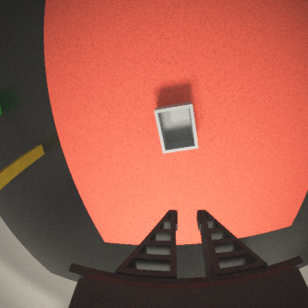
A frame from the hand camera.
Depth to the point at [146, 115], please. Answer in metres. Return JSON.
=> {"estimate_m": 0.407}
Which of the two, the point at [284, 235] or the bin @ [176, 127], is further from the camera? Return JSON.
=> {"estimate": "point at [284, 235]"}
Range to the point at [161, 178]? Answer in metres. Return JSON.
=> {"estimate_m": 0.481}
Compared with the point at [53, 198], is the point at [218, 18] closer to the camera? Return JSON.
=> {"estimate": true}
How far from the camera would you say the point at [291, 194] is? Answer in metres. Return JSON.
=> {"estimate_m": 0.454}
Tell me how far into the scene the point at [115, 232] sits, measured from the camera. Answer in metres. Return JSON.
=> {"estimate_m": 0.624}
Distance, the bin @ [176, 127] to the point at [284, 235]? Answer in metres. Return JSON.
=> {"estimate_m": 2.733}
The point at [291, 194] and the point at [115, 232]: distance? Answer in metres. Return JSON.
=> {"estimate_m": 0.748}
